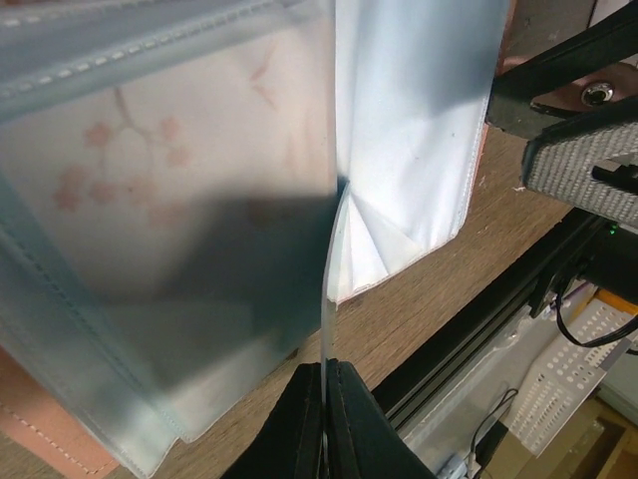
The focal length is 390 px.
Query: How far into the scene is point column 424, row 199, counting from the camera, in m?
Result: 0.130 m.
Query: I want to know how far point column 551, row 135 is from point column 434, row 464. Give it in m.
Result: 0.502 m.
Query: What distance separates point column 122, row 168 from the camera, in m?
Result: 0.058 m.
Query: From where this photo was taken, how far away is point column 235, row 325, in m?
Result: 0.094 m.
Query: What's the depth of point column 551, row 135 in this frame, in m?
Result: 0.096 m.
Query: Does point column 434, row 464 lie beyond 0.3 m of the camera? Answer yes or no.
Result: Yes.
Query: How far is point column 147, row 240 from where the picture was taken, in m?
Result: 0.066 m.
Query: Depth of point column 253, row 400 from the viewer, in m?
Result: 0.138 m.
